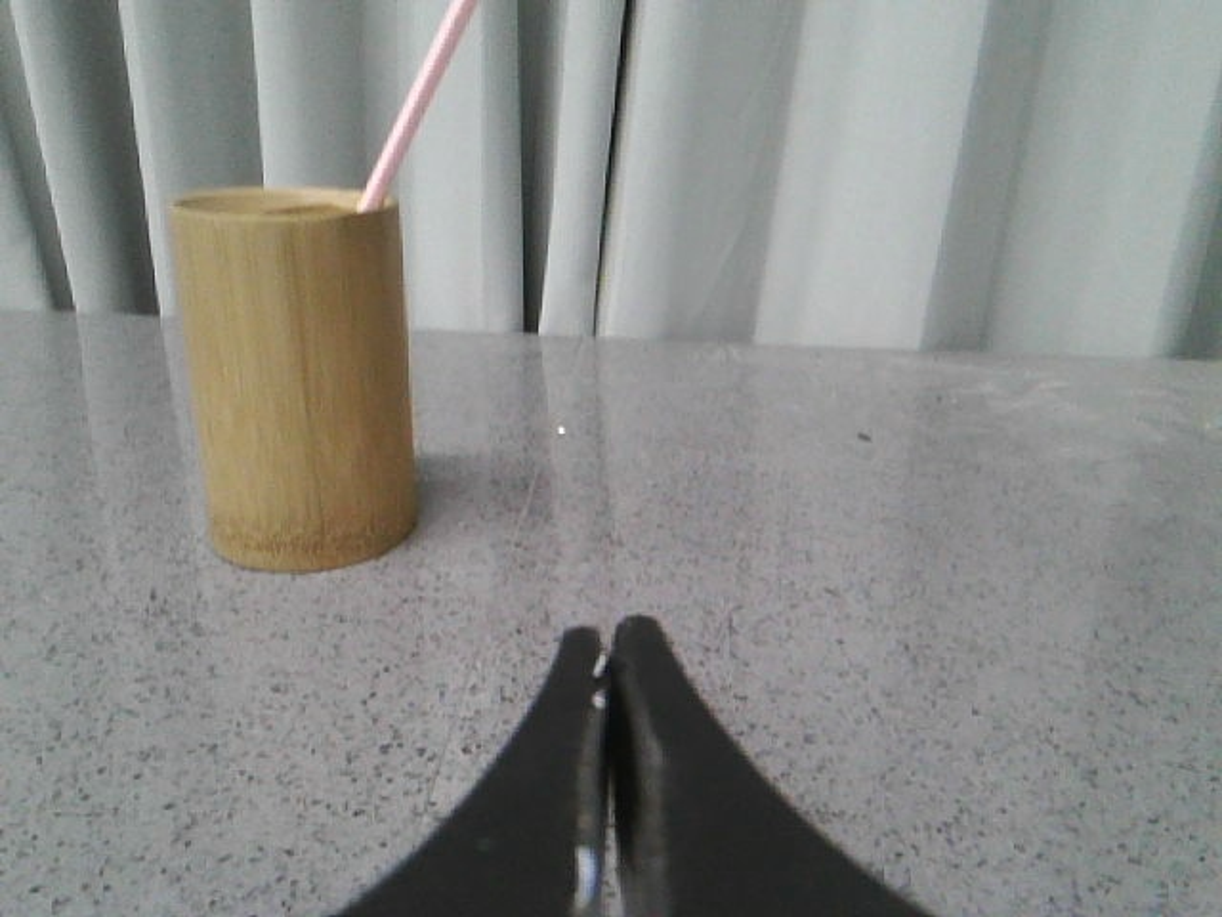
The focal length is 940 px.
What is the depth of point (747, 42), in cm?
64.4
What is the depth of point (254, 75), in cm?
67.3
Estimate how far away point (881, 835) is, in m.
0.236
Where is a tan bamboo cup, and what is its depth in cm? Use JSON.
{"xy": [291, 277], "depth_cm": 30.9}
